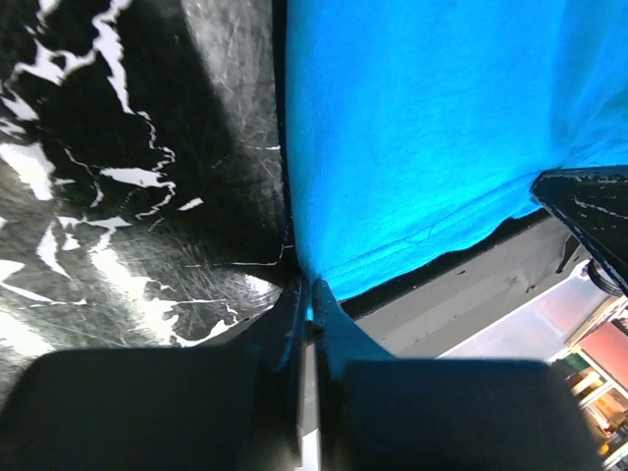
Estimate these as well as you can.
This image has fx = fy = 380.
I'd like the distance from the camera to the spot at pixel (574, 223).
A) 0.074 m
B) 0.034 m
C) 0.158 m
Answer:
C
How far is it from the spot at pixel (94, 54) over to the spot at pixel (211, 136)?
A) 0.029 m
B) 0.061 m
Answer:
A
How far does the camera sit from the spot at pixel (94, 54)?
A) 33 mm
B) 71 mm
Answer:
B
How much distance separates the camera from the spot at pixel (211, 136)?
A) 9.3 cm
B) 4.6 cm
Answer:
A
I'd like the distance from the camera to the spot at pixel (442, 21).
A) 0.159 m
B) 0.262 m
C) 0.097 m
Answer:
C
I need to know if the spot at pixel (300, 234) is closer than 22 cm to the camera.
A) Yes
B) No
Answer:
A
